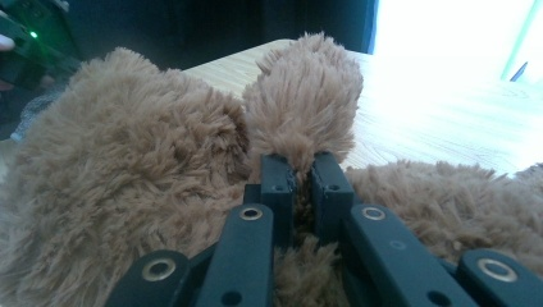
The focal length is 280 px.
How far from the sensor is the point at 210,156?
11.3 cm

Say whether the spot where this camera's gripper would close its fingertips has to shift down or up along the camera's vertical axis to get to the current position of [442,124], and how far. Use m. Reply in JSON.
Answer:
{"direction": "up", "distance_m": 0.038}

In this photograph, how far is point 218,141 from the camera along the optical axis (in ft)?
0.379

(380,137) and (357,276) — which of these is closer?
(357,276)

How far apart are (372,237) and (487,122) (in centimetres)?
33.4

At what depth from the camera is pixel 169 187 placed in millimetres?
102

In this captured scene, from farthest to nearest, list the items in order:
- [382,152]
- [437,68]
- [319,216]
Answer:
[437,68] → [382,152] → [319,216]

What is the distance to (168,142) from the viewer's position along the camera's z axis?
104 mm

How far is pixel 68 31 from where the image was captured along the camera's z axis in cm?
88.8

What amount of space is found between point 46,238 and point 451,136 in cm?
33.2

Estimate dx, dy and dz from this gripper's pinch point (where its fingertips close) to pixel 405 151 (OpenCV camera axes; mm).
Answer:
(123, -8, 160)

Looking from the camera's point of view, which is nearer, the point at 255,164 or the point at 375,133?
the point at 255,164

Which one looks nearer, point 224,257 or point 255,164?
point 224,257

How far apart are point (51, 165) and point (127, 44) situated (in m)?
1.105

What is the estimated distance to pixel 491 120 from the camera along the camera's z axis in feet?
1.014

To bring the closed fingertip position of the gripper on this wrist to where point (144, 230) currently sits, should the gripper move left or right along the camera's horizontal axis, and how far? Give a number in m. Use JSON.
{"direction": "left", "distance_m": 0.051}

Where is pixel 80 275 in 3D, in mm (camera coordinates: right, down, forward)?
(-60, 39, 87)

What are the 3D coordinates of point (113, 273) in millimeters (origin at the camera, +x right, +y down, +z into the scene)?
(-50, 38, 88)

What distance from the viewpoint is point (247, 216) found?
2.78 inches

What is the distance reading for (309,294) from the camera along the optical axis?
7.1 cm

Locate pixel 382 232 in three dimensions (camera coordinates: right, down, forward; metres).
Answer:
(0.026, 0.018, 0.064)

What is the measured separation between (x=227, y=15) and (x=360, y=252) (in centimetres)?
138.8

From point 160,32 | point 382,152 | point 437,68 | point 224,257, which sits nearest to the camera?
point 224,257

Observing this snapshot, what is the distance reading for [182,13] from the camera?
1122mm

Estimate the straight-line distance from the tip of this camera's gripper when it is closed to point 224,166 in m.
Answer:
0.028

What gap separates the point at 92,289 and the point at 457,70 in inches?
20.55

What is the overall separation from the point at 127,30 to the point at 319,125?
3.757 ft
